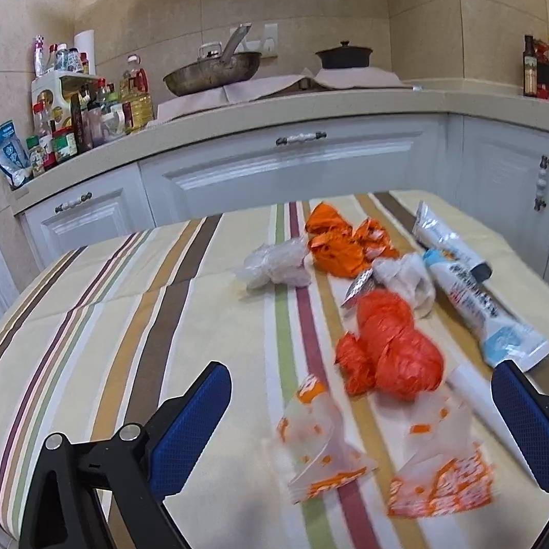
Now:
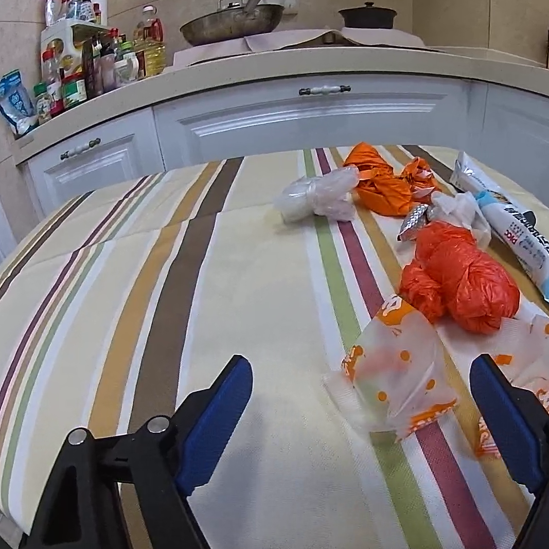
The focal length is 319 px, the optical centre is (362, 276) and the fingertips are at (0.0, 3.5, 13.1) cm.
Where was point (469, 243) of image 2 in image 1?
[396, 316]
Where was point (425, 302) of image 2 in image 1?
[352, 375]
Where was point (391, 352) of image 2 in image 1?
[306, 425]
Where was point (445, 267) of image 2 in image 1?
[370, 343]
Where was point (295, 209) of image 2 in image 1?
[253, 279]
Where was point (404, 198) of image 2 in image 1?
[356, 261]
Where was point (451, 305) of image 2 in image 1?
[376, 377]
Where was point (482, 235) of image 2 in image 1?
[425, 299]
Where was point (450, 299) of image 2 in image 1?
[375, 371]
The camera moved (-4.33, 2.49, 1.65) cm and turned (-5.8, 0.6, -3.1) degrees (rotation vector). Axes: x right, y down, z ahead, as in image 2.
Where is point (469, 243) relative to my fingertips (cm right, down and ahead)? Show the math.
Match in image 1: (396, 316)
Lens distortion: small
Corrected for the turn = (396, 316) rotated by (5.8, -0.6, 3.1) degrees = (391, 285)
Disparity in x = 391 - 469 = -78 px
Pixels from centre = 391 - 362 = 29 px
Depth = (focal length × move right - pixels from centre × move ahead) / disparity = (319 × (-4.33) - 29 × 1.65) / (-78) = (-1381.27 - 47.85) / (-78) = -1429.12 / (-78) = 18.3 cm
Right of the camera ≈ 6.4 cm
Down from the camera ≈ -2.0 cm
Offset = (right, down, depth) - fingertips = (6.4, -2.0, 18.3) - (0.0, 3.5, 13.1) = (6.4, -5.5, 5.2) cm
Between the fingers? no
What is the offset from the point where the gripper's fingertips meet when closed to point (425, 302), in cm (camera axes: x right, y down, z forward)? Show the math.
Match in image 1: (352, 375)
Lens distortion: small
Corrected for the turn = (352, 375) rotated by (5.8, -0.6, 3.1) degrees = (345, 340)
Disparity in x = 345 - 425 = -80 px
Pixels from centre = 345 - 362 = -17 px
Depth = (focal length × move right - pixels from centre × move ahead) / disparity = (319 × (-4.33) - (-17) × 1.65) / (-80) = (-1381.27 - (-28.05)) / (-80) = -1353.22 / (-80) = 16.9 cm
Right of the camera = (x - centre x) × depth / focal length = (425 - 362) × 16.9 / 319 = 3.3 cm
Down from the camera = (y - centre y) × depth / focal length = (302 - 276) × 16.9 / 319 = 1.4 cm
Offset = (right, down, depth) - fingertips = (3.3, 1.4, 16.9) - (0.0, 3.5, 13.1) = (3.3, -2.1, 3.8) cm
Between the fingers? no
